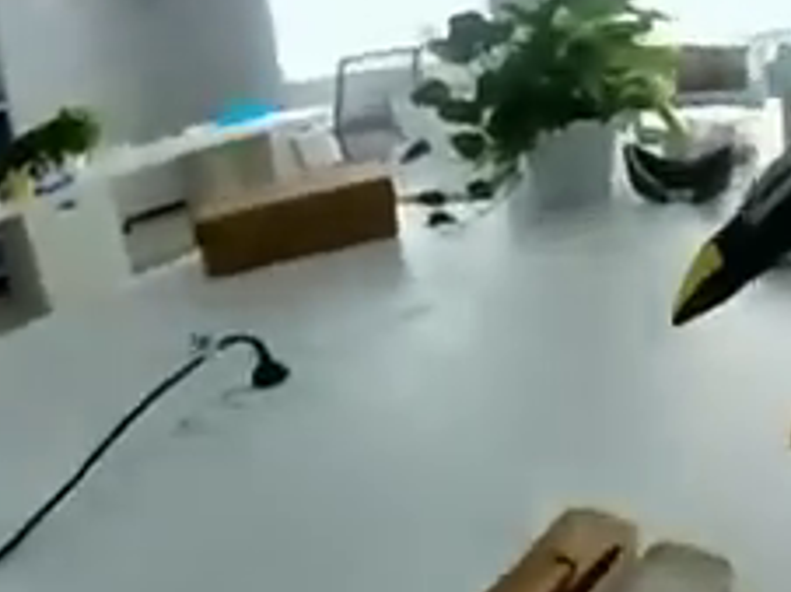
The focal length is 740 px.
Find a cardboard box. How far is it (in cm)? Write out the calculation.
Location: (341, 208)
Endpoints: (196, 241), (393, 194)
Span in the image = √((393 − 196)² + (241 − 194)²) = 203 px
Real span ≈ 30.1 cm
Distance from the camera = focal length × real span ÷ span in the image = 740 × 30.1 ÷ 203 = 109.7 cm
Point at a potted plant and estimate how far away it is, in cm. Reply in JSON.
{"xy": [558, 68], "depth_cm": 103.0}
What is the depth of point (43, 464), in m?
0.617
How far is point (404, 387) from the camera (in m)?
0.654
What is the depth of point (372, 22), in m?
3.689
